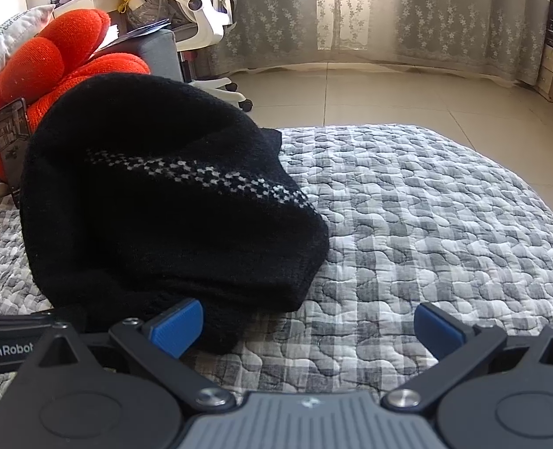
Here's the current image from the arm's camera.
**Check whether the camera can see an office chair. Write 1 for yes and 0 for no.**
1

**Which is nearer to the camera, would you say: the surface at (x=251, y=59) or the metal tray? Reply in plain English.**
I don't see any metal tray in this image.

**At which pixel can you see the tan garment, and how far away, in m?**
I don't see the tan garment anywhere in the frame.

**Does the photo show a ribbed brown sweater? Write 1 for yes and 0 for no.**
0

